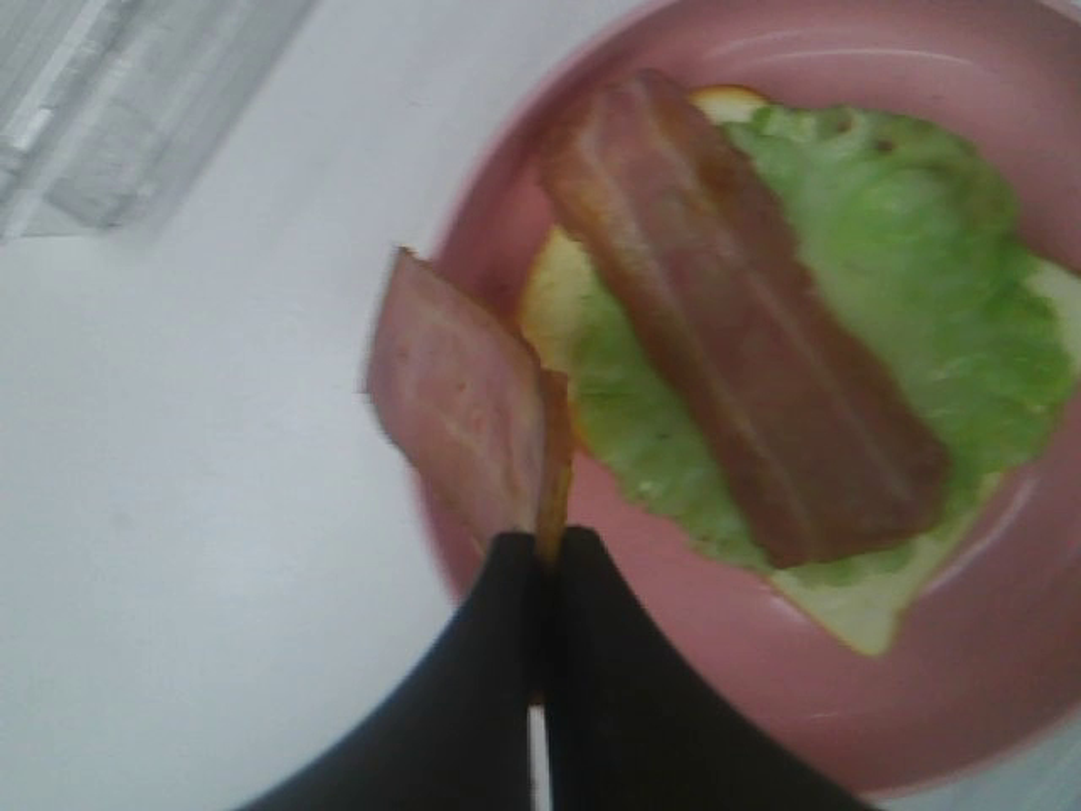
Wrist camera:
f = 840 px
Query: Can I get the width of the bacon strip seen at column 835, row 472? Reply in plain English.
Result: Measured across, the bacon strip seen at column 835, row 472 comes to 42 mm.
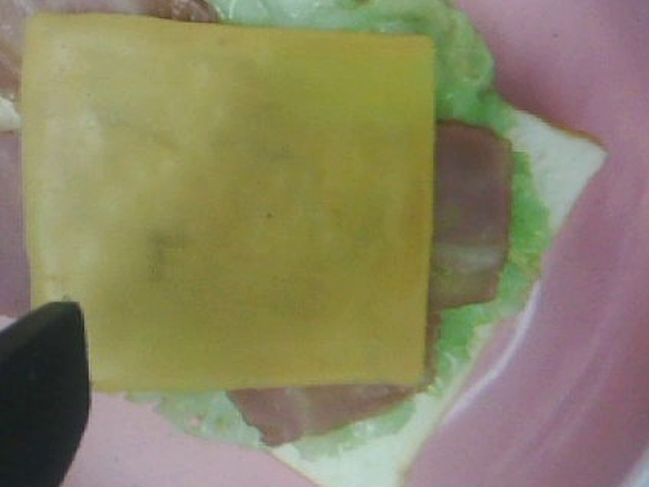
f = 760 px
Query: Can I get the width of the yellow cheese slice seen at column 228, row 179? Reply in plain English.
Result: Measured across, the yellow cheese slice seen at column 228, row 179 comes to 84 mm.
